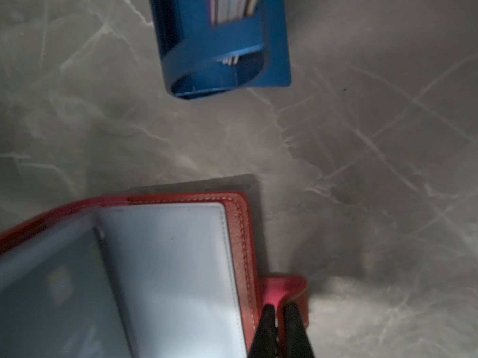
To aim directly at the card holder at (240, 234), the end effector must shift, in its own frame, up.
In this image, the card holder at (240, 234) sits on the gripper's left.
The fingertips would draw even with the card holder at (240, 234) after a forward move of 0.8 in.
